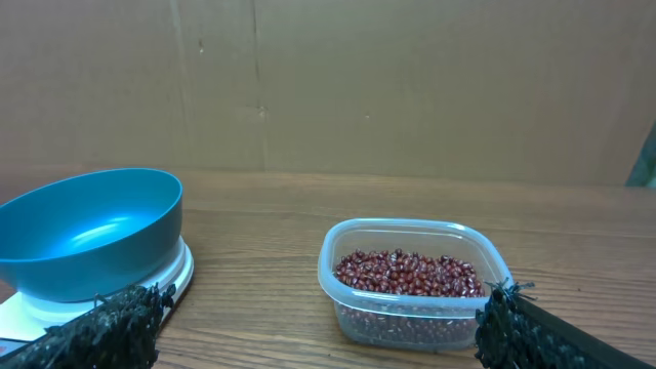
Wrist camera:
Operator: How far is it, along the gripper's heading, from the fingertips to the white scale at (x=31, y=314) in mm? Answer in JSON.
Robot: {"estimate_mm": 139}
Operator: Determine if the end effector, advanced 500 mm along its pointing direction, would still be short of the blue bowl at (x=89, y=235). Answer in JSON.
Robot: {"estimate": false}
Operator: Relative to the gripper, how far over to the left or right is the blue bowl in mm? Answer in JSON. Count right as positive.
Robot: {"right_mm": -267}
Operator: The white scale: lateral and vertical shift needed to align the TCP in mm? Answer in JSON. Positive means right and down.
Robot: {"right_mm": -256, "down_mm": 152}
